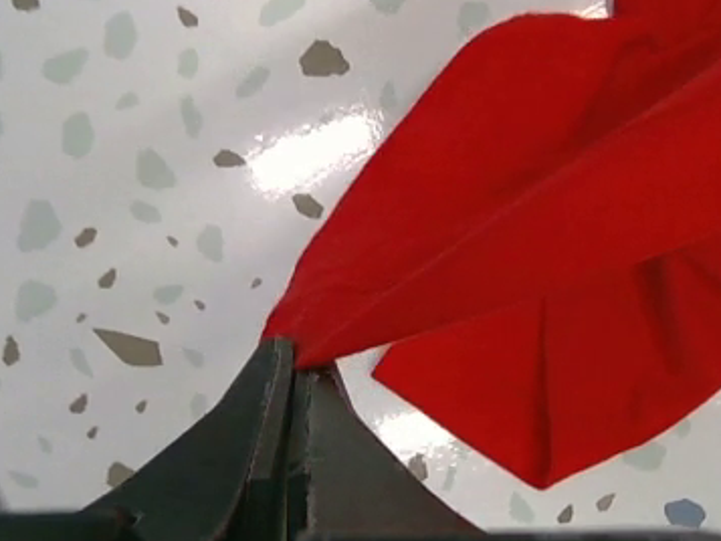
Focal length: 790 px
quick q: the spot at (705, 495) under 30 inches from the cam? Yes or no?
yes
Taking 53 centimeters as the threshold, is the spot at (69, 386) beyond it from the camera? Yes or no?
no
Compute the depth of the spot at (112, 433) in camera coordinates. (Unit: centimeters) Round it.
roughly 35 centimeters
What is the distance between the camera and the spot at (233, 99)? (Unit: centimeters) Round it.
roughly 32 centimeters
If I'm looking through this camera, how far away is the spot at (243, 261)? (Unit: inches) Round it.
roughly 13 inches
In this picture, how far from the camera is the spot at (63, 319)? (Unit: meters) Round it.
roughly 0.34 meters
